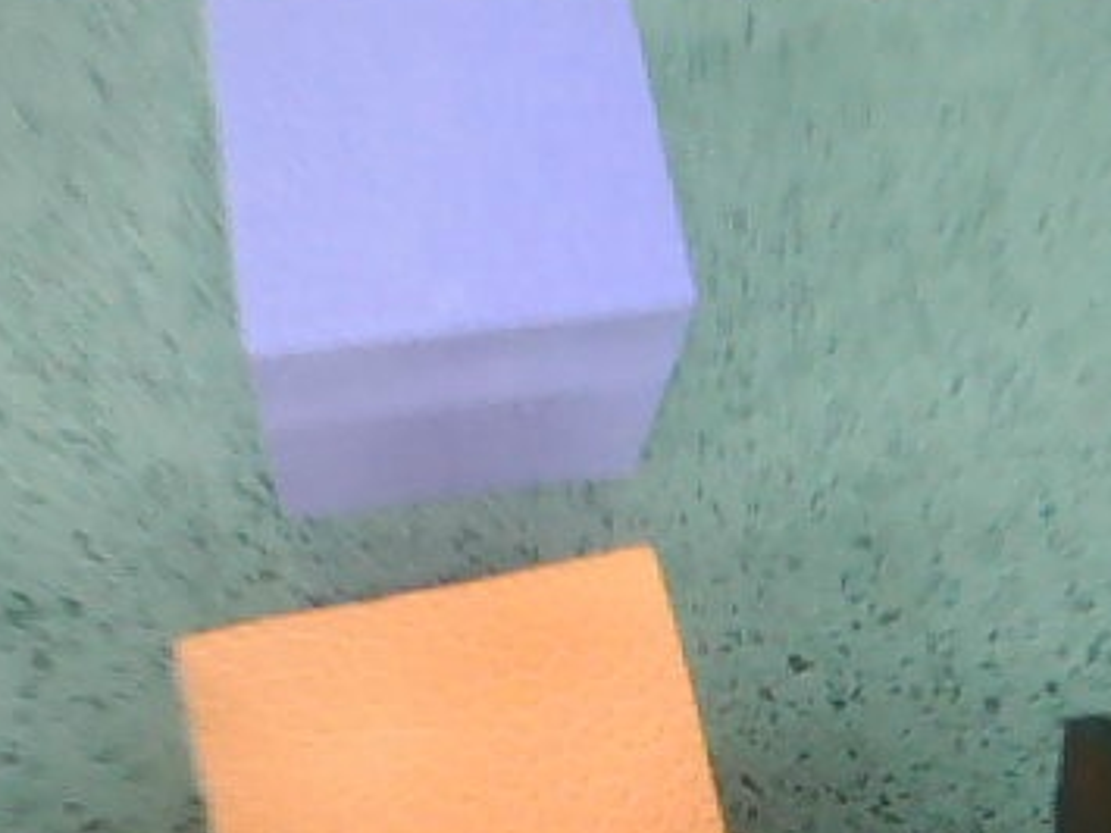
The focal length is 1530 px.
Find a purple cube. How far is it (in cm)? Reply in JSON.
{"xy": [458, 233], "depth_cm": 20.3}
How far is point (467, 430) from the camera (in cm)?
22.7
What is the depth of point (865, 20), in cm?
29.2
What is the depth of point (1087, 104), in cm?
28.8
